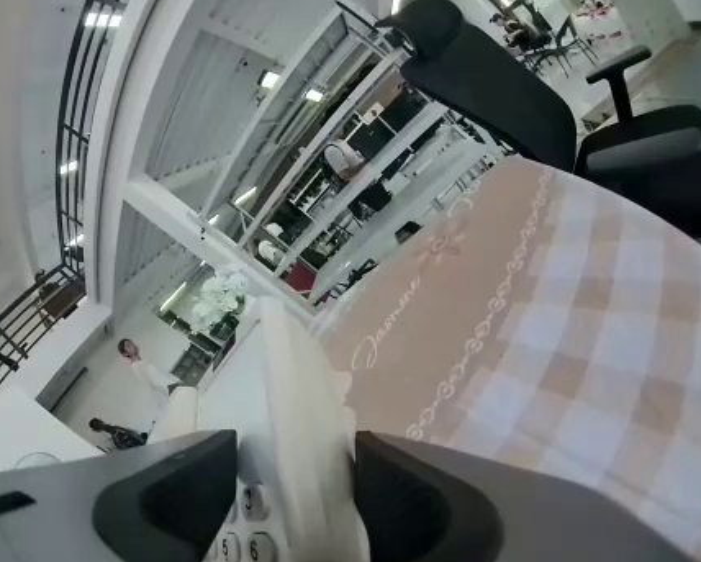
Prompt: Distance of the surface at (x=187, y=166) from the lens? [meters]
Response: 2.873 m.

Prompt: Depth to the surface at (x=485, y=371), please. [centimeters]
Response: 20.2 cm.

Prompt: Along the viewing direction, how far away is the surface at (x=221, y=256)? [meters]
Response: 1.943 m.

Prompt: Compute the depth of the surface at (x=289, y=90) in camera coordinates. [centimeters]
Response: 153.5 cm.

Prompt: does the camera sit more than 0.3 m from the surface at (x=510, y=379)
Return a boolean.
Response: False

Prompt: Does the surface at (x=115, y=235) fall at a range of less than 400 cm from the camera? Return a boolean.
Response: True

